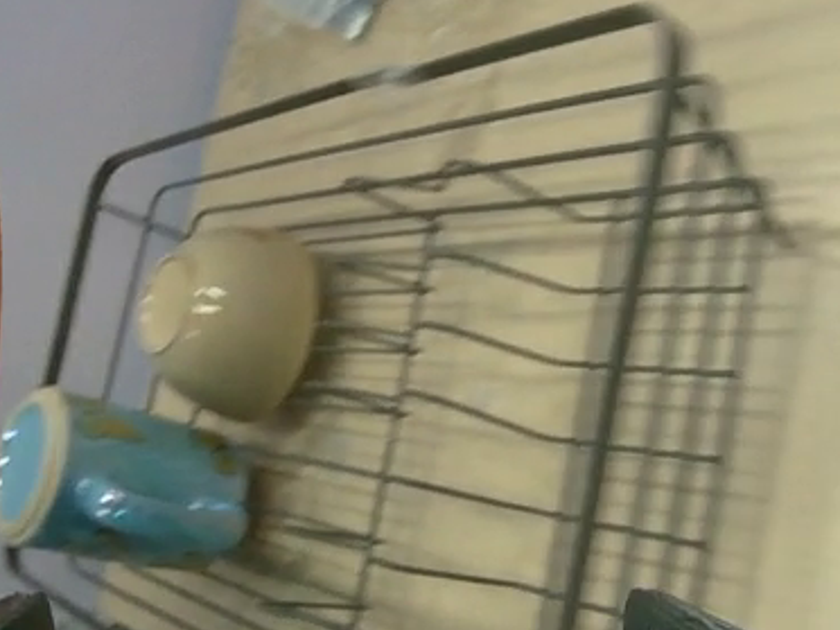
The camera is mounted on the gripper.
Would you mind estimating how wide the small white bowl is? ~100 mm
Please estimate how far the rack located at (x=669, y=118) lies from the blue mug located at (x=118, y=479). ~329 mm
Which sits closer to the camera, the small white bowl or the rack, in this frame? The rack
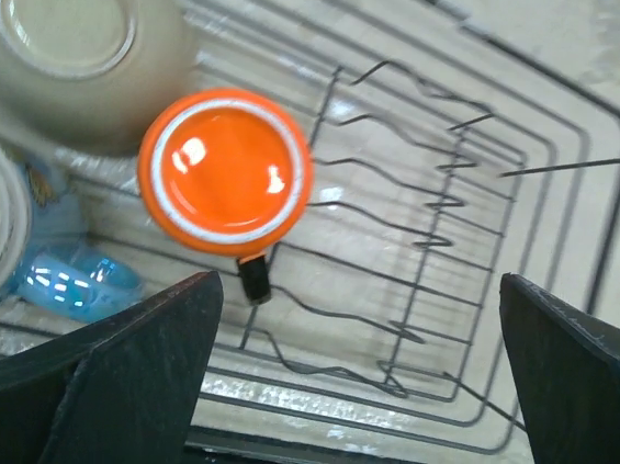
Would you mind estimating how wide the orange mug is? ~81 mm
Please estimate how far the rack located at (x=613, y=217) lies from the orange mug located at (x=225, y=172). ~378 mm
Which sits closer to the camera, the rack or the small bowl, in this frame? The small bowl
